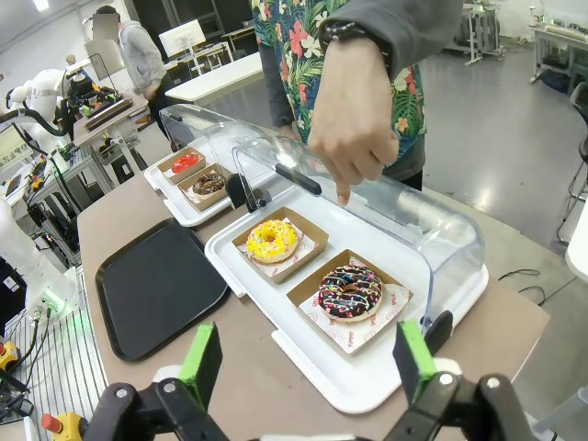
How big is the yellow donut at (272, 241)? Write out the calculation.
Physical size ~ 9.3 cm
Opposite edges: (247, 242), (297, 242)
Size in pixels = 297 - 247 = 50 px
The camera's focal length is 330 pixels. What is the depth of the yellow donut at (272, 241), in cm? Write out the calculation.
Depth = focal length * physical size / size in pixels = 330 * 9.3 / 50 = 61.4 cm
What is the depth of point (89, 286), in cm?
68.8
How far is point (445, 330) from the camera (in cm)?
38.5
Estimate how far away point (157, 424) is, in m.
0.089
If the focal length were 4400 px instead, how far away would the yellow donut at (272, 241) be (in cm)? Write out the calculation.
Depth = focal length * physical size / size in pixels = 4400 * 9.3 / 50 = 818.4 cm
